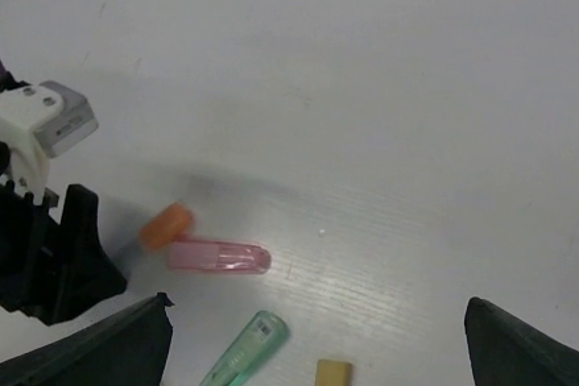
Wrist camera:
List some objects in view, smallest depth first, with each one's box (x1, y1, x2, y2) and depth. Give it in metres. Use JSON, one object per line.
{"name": "pink bottle", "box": [168, 237, 272, 274], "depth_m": 0.417}
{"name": "orange block", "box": [138, 203, 193, 252], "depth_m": 0.423}

